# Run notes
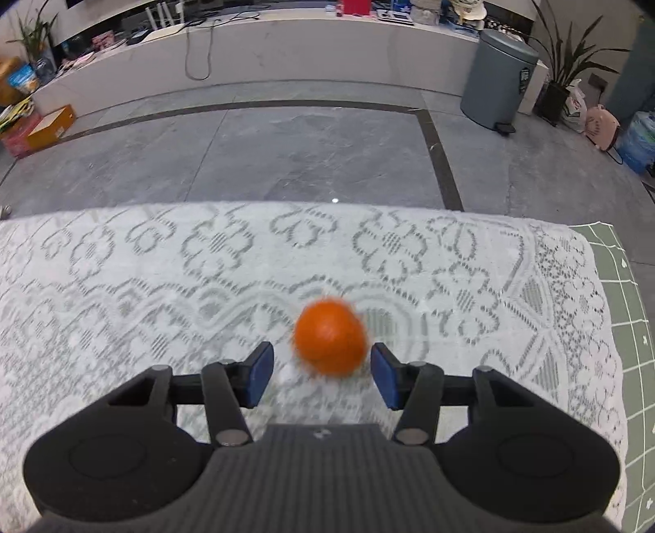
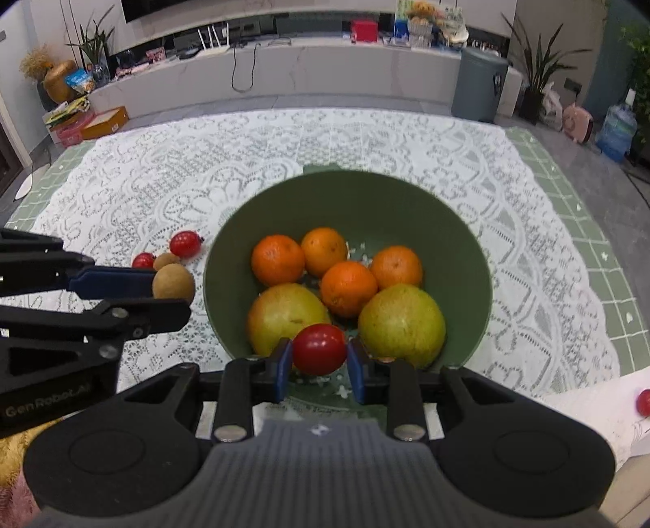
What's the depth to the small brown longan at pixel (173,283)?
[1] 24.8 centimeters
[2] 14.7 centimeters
2

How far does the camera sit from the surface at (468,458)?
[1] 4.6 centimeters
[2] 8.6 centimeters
1

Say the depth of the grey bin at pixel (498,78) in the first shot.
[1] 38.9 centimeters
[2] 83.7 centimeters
2

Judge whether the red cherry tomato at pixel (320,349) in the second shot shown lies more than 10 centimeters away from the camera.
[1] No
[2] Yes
2

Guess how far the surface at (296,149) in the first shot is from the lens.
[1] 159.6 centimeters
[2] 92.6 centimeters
2

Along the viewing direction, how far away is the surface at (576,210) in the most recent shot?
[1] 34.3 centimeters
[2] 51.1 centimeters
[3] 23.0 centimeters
1

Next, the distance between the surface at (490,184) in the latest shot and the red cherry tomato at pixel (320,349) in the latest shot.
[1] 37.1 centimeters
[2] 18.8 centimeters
1

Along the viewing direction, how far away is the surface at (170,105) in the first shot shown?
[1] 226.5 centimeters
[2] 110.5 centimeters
2

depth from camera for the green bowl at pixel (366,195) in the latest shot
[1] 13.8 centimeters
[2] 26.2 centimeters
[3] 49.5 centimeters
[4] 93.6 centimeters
2

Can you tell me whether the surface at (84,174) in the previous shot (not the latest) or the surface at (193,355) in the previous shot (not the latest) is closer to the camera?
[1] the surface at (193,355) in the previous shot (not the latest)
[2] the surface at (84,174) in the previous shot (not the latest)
1

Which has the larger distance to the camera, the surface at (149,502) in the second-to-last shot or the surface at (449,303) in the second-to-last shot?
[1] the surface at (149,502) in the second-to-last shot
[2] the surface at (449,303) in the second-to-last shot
2

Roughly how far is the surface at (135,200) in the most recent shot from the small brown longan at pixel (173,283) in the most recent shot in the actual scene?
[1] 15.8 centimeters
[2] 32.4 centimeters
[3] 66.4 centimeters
2

